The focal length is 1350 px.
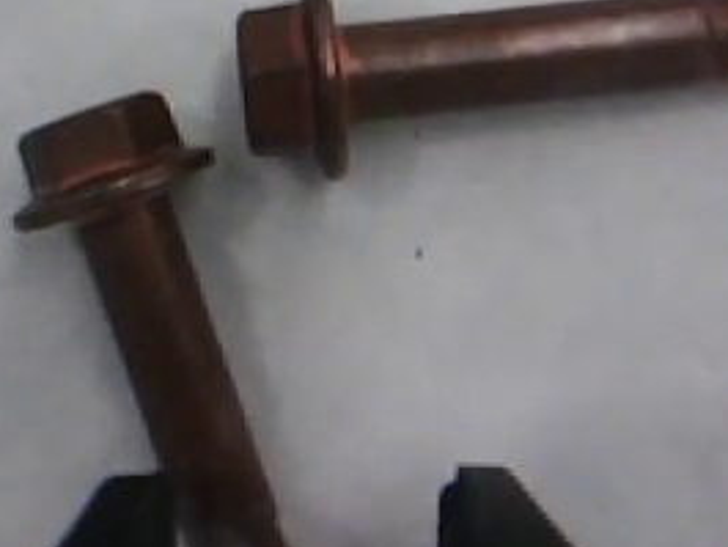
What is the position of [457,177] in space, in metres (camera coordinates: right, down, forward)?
(0.010, -0.010, 0.145)

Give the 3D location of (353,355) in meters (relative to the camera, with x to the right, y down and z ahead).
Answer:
(-0.001, 0.009, 0.147)

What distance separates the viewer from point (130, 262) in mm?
134

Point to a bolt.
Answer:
(152, 322)

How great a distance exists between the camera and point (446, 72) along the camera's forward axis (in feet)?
0.446

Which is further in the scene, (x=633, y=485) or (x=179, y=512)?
(x=633, y=485)

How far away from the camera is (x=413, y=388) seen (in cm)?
14.7

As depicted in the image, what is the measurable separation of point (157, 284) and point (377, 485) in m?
0.033

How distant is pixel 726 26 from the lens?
0.138m

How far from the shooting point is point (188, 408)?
0.137 metres

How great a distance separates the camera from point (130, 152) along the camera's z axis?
13.3cm

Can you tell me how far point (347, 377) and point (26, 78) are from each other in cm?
4.8

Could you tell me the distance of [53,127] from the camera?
0.442ft

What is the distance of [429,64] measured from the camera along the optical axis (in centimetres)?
13.6

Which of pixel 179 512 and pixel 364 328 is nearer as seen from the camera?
pixel 179 512

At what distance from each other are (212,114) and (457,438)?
4.4 cm

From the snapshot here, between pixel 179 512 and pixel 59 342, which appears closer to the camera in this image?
pixel 179 512

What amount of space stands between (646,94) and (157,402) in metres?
0.061
